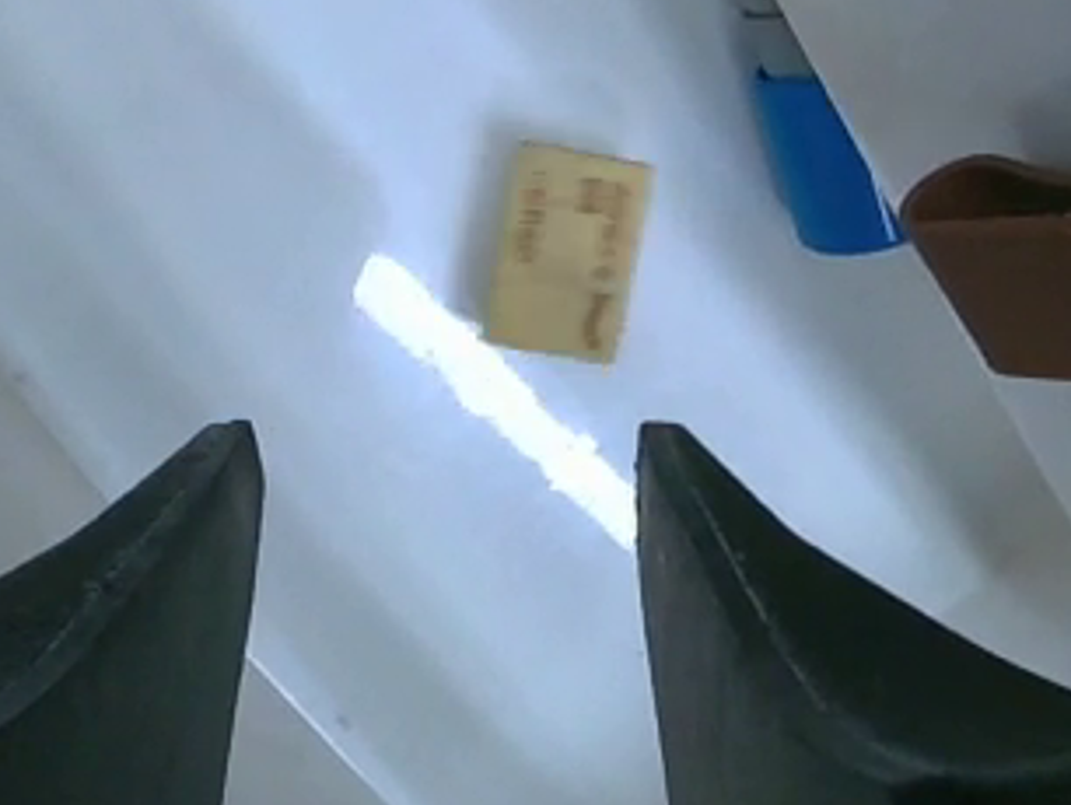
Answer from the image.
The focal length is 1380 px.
[request] Is the tan eraser's width under 50 mm? Return a boolean.
[reply] True
[request] Compute the real length of the tan eraser. A rough figure will do.
[reply] About 34 mm.
